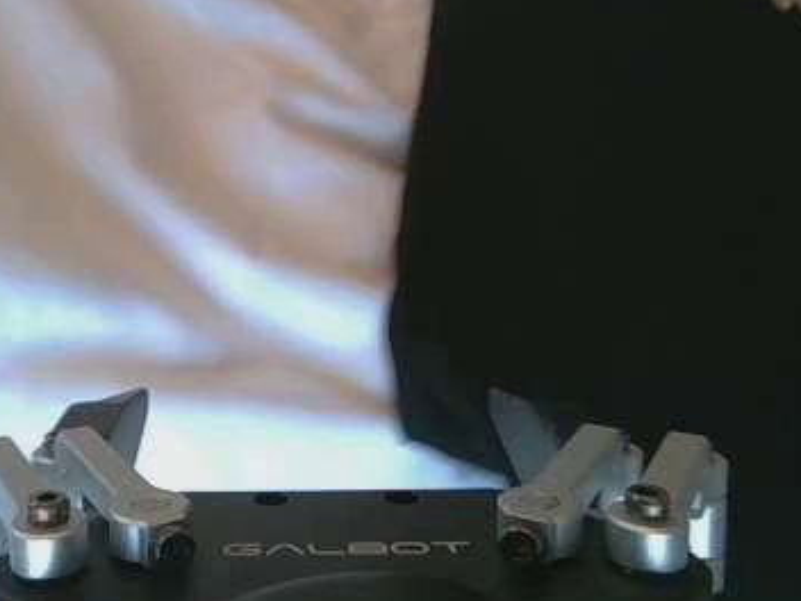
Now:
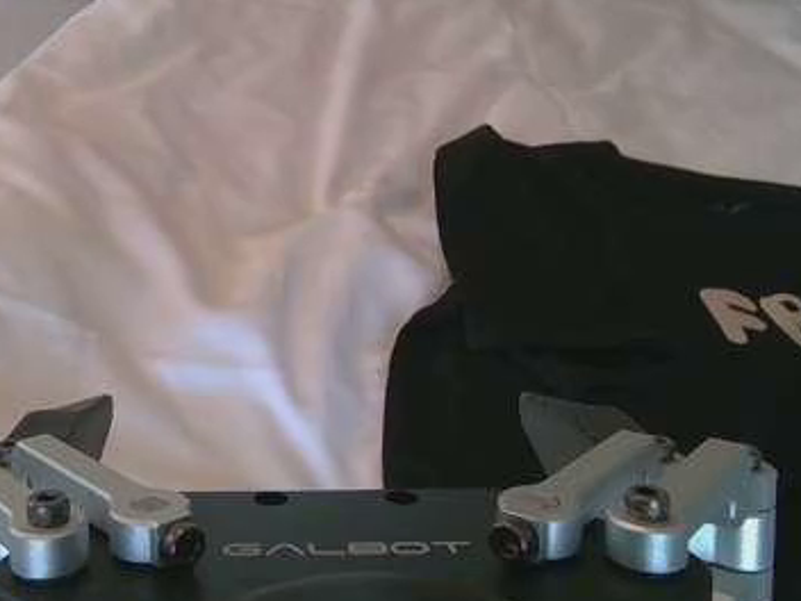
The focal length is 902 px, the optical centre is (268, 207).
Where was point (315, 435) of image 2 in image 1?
out of view
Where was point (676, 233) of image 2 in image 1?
out of view
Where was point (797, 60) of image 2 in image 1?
out of view
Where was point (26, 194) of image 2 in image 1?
out of view
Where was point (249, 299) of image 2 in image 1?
out of view
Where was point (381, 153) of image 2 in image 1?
out of view
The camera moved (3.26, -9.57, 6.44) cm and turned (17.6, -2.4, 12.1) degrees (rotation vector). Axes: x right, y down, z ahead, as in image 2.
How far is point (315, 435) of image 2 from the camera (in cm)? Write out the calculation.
In image 1: out of view, so can't triangulate
Estimated depth ≈ 39.4 cm
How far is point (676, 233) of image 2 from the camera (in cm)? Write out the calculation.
In image 1: out of view, so can't triangulate
Estimated depth ≈ 58.5 cm
